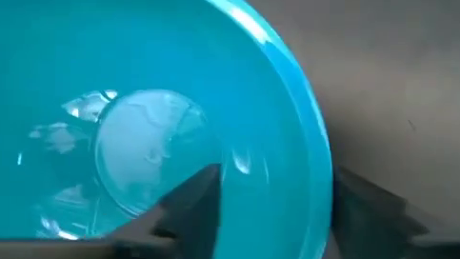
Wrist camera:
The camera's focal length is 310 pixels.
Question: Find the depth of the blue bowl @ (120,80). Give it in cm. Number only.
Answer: 12.1

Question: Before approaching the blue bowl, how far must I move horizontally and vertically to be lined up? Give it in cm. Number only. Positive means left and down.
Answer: [+5.7, -3.0]

